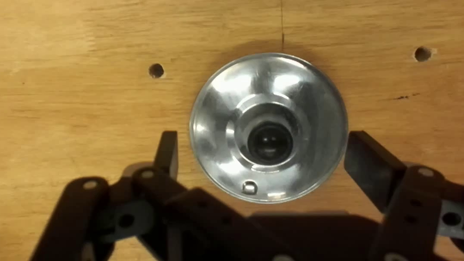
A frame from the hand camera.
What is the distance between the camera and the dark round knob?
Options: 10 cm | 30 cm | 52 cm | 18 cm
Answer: 18 cm
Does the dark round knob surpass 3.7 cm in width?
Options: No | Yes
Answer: No
